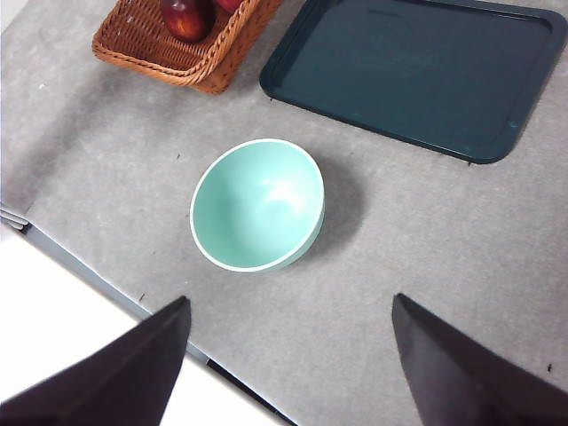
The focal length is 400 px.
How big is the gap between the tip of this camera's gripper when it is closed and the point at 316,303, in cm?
22.4

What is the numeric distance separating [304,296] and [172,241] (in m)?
0.16

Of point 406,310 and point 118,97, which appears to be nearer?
point 406,310

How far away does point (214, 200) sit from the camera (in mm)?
372

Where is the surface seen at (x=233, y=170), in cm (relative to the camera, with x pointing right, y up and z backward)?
(-5.4, 3.9, -38.0)

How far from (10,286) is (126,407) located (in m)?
0.48

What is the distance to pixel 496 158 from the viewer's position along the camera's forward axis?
0.33 m

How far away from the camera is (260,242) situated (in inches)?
14.62

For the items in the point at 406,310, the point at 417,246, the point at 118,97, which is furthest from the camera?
the point at 118,97

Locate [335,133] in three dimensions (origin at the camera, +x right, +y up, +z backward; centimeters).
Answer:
(4.5, 7.8, -39.8)

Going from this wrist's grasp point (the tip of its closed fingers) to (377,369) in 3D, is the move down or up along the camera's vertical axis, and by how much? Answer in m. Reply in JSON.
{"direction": "down", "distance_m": 0.091}

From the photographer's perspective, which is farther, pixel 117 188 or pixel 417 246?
pixel 117 188

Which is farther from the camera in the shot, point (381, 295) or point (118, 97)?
point (118, 97)

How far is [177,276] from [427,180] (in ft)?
0.83

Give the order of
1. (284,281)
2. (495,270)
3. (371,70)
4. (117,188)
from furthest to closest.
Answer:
(117,188) → (371,70) → (284,281) → (495,270)

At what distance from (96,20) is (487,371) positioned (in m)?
0.70

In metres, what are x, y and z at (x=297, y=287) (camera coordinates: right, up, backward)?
(0.006, -0.066, -0.352)

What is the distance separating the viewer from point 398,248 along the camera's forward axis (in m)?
0.34

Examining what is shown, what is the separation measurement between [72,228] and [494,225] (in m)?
0.44

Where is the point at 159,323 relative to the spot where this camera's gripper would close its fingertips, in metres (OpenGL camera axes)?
(-0.034, 0.001, 0.022)

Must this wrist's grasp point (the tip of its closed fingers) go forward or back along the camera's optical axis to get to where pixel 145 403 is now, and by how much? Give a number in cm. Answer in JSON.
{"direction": "back", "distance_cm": 3.1}

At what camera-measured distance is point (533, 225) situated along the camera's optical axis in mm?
308

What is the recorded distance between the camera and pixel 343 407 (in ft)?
1.00

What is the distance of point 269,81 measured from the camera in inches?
17.55

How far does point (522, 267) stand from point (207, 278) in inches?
10.55

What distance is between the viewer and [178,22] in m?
0.47

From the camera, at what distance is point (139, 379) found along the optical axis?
89 mm
